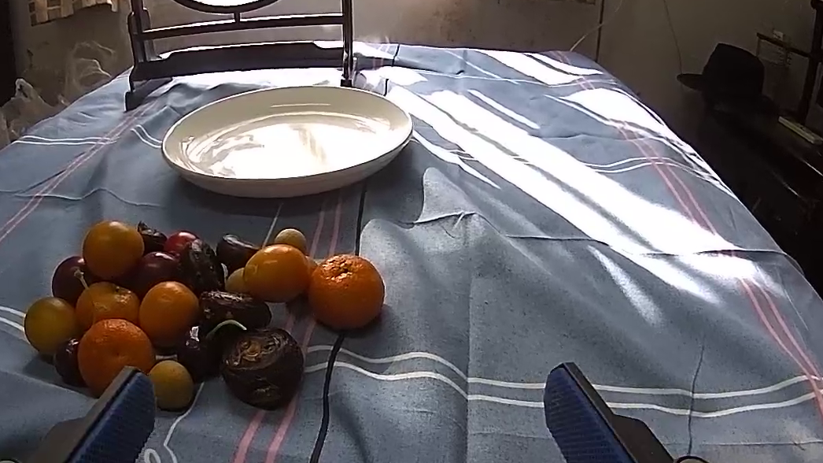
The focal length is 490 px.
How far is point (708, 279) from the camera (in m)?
0.30
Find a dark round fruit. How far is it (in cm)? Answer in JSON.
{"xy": [67, 356], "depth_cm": 23.8}
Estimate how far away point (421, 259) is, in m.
0.34
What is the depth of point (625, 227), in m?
0.37
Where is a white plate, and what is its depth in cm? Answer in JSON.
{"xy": [272, 142], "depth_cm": 51.5}
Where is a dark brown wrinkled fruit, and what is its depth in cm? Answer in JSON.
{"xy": [198, 263], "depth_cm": 29.5}
